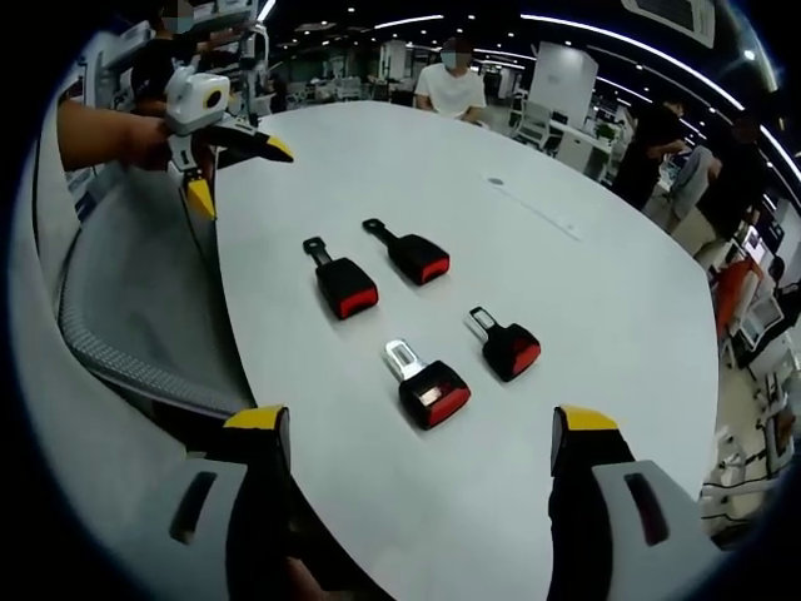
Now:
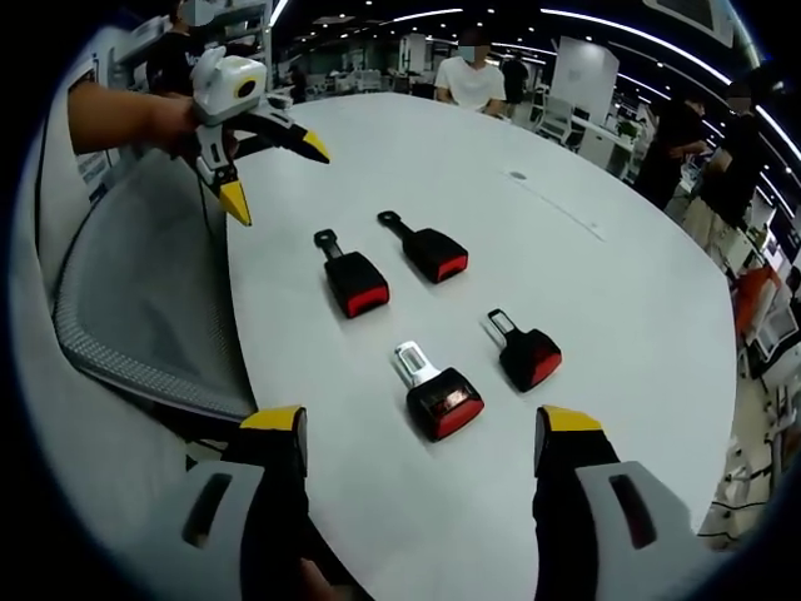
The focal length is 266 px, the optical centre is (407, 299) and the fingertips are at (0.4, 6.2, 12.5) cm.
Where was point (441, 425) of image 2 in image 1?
[432, 413]
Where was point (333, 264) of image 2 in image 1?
[323, 270]
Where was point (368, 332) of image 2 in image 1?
[359, 332]
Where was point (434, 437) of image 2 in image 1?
[426, 425]
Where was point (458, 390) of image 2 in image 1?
[447, 380]
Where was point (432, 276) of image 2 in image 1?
[416, 278]
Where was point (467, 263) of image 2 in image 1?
[449, 265]
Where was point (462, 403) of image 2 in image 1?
[451, 393]
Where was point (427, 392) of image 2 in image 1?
[418, 384]
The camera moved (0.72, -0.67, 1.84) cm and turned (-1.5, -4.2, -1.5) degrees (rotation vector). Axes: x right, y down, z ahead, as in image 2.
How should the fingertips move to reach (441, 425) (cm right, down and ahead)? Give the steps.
Same point in image 1: (432, 413)
Lens distortion: too large to triangulate
Estimated depth ~ 17.9 cm
Right of the camera ~ 2.5 cm
Down from the camera ~ 9.3 cm
Offset = (right, down, depth) - fingertips = (2.5, 9.3, 17.9) - (0.4, 6.2, 12.5) = (2.1, 3.1, 5.4) cm
Between the fingers? no
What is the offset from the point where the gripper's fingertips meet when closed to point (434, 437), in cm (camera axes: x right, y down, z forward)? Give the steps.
Same point in image 1: (426, 425)
Lens distortion: too large to triangulate
Estimated depth ~ 18.4 cm
Right of the camera ~ 2.1 cm
Down from the camera ~ 10.7 cm
Offset = (right, down, depth) - fingertips = (2.1, 10.7, 18.4) - (0.4, 6.2, 12.5) = (1.7, 4.5, 5.9) cm
Between the fingers? no
